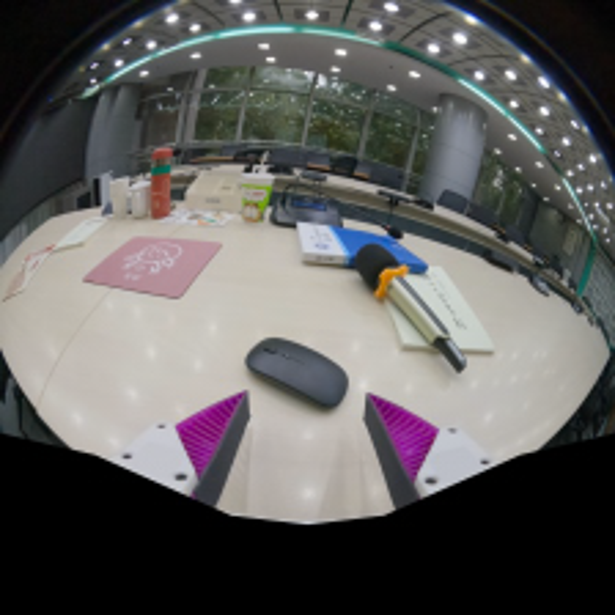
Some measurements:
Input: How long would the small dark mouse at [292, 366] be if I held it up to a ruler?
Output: about 10.4 centimetres
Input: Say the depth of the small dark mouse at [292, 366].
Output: about 23.7 centimetres
